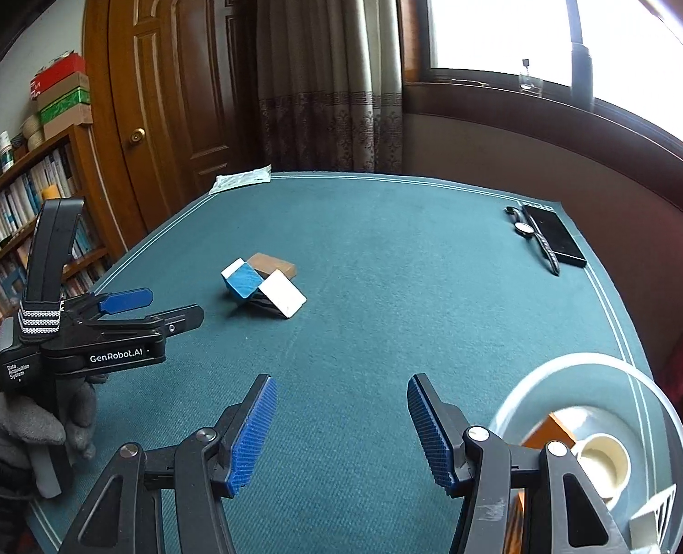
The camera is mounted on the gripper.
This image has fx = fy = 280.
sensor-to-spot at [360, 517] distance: 4.7 inches
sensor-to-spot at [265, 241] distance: 14.7 inches
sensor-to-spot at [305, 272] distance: 12.3 inches
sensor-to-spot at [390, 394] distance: 7.4 inches
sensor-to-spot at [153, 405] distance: 7.2 inches
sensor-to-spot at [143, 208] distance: 39.4 inches
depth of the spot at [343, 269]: 12.2 inches
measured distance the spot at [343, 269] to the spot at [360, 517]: 9.5 inches
